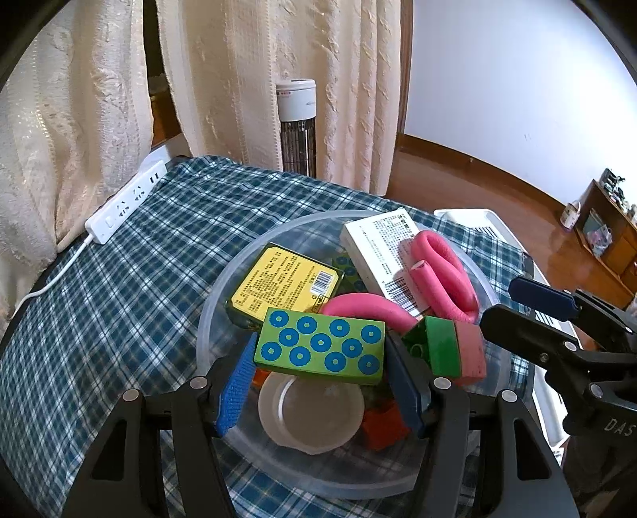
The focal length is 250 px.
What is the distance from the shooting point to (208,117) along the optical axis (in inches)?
16.95

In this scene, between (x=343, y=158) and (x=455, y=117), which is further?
(x=455, y=117)

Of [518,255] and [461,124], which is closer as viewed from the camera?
[518,255]

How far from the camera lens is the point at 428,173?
1900 mm

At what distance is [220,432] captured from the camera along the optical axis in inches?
2.36

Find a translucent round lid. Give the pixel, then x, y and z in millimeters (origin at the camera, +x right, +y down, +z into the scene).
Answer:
(311,411), at (-4, 81, 124)

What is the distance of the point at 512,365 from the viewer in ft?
0.476

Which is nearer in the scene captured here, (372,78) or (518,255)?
(518,255)

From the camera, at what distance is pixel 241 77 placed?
13.92 inches

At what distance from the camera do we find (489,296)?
16.1cm

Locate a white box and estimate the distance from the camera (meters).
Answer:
(382,247), 0.177 meters

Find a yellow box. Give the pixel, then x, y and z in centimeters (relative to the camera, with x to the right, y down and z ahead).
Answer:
(283, 279), at (-2.5, 0.7, 17.2)

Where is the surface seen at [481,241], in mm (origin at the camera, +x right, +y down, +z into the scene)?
(191, -32, 238)

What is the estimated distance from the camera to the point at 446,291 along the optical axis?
0.526ft

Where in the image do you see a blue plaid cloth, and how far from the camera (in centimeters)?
[139, 279], 22.2 centimeters

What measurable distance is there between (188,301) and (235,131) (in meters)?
0.420

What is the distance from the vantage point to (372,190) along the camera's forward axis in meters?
1.451

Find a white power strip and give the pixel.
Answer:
(124, 199)

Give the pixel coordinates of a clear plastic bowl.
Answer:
(223,295)

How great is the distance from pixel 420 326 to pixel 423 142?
8.363ft

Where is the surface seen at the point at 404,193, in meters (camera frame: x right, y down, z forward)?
(0.642, -0.563, 1.675)

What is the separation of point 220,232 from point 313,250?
11.2 centimetres

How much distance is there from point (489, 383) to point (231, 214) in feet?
1.023
